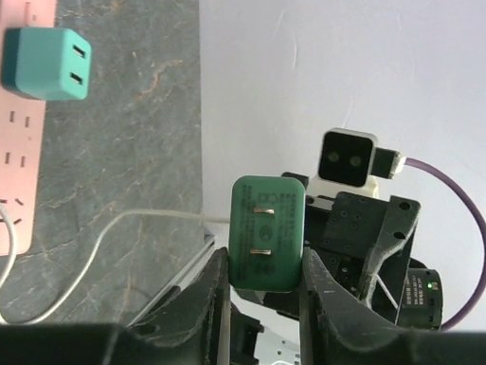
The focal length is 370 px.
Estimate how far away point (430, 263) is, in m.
0.720
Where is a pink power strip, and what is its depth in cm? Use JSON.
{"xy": [2, 121], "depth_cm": 23.6}
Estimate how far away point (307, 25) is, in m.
0.658
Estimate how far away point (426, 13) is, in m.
0.625
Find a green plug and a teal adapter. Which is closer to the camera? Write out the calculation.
Green plug: at (267, 207), depth ≈ 13.2 cm
Teal adapter: at (45, 66), depth ≈ 22.6 cm
Comparison: 13.2 < 22.6
Answer: green plug
